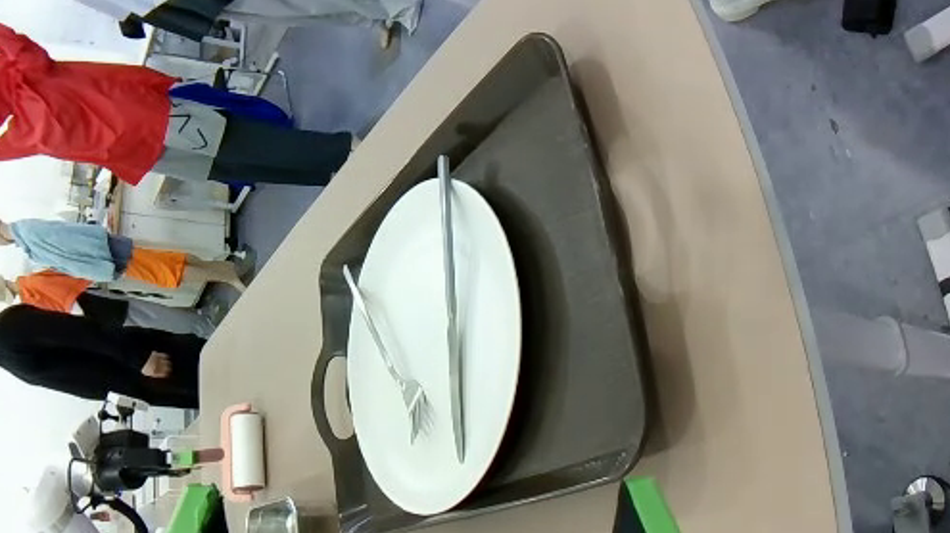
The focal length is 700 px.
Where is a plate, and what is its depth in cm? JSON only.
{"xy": [423, 476], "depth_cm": 52.4}
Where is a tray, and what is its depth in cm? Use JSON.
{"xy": [517, 140], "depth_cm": 47.2}
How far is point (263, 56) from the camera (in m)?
3.859
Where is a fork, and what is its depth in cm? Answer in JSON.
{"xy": [415, 397], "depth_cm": 54.7}
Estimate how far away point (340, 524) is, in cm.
63.9
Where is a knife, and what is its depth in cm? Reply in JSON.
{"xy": [444, 163], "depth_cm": 51.1}
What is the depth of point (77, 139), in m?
1.922
